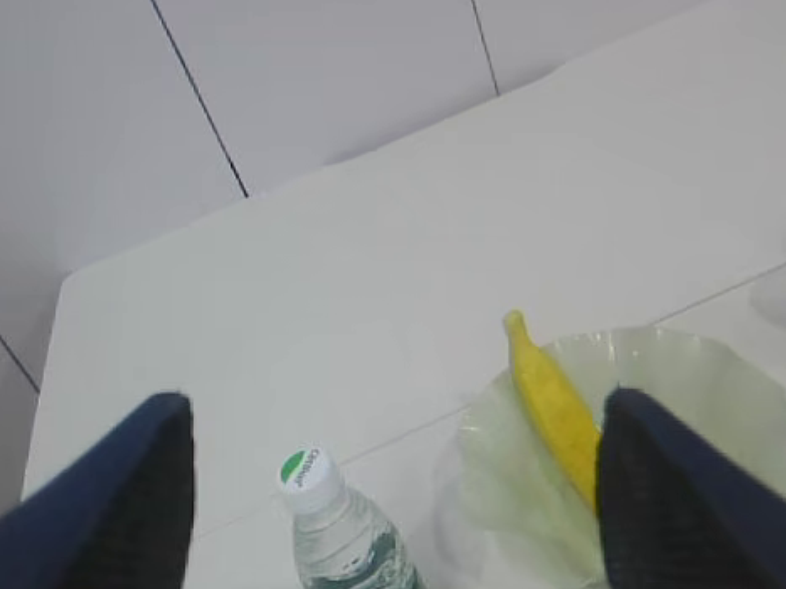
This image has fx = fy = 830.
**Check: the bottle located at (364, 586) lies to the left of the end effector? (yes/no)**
yes

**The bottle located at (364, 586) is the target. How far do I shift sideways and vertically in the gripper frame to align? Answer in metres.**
0.011 to the left, 0.257 down

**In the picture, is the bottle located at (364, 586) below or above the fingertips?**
below

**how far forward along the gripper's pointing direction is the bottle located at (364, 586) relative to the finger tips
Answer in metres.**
0.240

